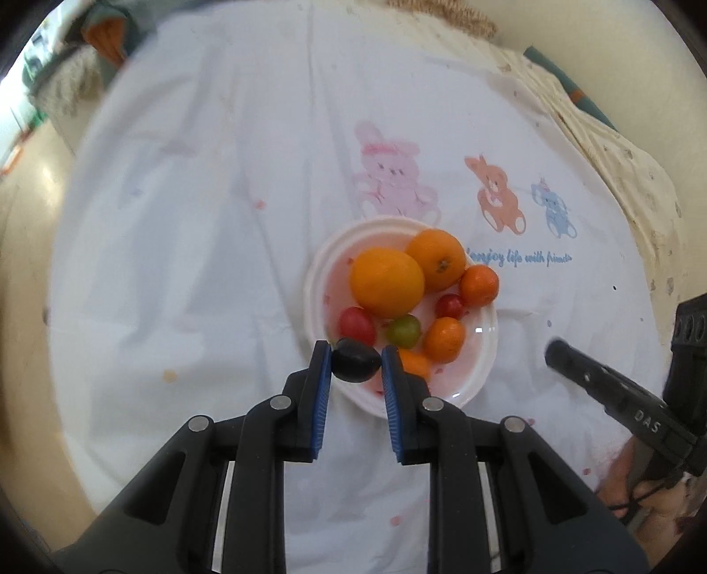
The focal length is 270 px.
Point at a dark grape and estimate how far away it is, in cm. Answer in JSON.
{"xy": [356, 365], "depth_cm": 11.7}
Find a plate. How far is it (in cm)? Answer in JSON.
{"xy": [315, 283], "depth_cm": 22.1}
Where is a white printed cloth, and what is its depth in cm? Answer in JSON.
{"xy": [199, 221], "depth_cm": 20.6}
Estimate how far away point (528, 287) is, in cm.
31.1
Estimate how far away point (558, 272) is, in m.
0.340
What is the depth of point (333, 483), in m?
0.176
